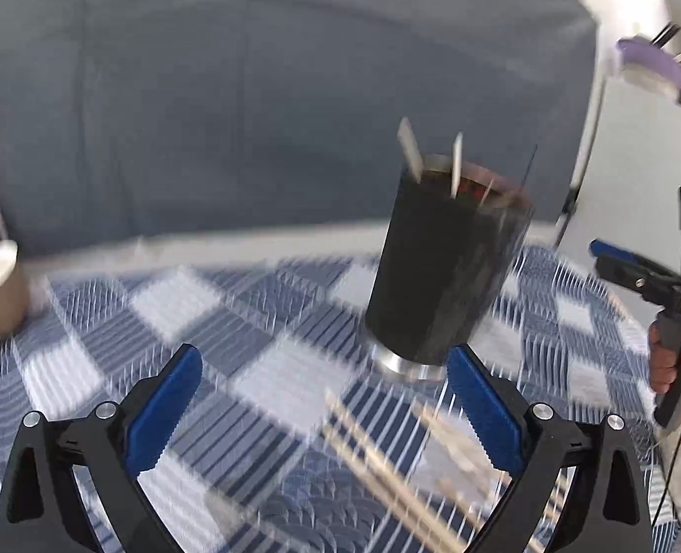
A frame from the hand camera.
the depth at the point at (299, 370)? Somewhere near 0.245 meters.
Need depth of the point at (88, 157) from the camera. The depth is 0.248 meters.
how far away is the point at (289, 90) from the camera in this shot About 0.301 meters from the camera.
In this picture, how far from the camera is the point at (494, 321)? Its depth is about 0.328 meters.
